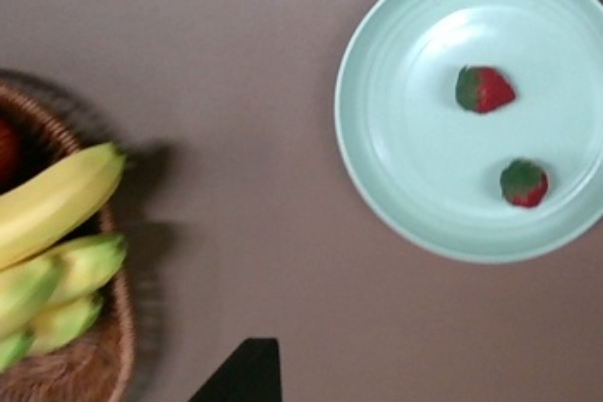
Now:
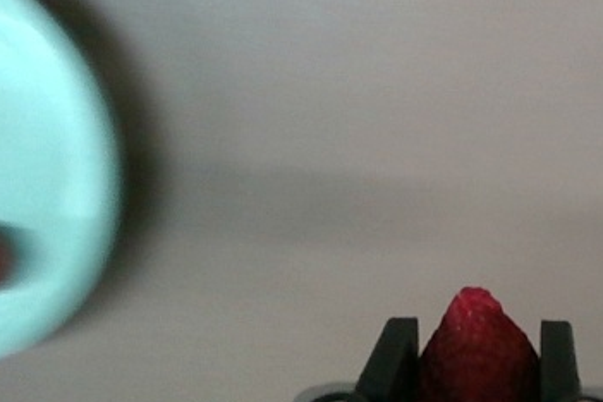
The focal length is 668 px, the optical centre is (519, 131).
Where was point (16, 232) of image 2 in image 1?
[551, 167]
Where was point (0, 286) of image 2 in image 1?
[542, 204]
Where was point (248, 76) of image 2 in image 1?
out of view
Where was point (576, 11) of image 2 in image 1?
out of view
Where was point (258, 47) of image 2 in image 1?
out of view
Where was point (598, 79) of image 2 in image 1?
out of view
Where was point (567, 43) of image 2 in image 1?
out of view
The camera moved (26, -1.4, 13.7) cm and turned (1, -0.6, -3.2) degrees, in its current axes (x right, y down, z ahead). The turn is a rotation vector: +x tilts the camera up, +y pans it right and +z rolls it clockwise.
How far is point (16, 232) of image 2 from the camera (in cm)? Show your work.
Match in image 1: (551, 167)
Lens distortion: too large to triangulate
Estimated depth ≈ 30.9 cm
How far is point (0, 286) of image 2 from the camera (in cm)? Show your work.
Match in image 1: (542, 204)
Lens distortion: small
With the camera's turn undone = (542, 204) rotated by (-1, 0.6, 3.2) degrees = (545, 217)
Parallax in x = 545 − 0 = 545 px
Pixels from centre = 545 − 519 = 26 px
Depth = (focal length × move right − pixels from centre × move ahead) ÷ parallax = (668 × 26 − 26 × 13.7) ÷ 545 = (17368 − 356.2) ÷ 545 = 17011.8 ÷ 545 = 31.2 cm
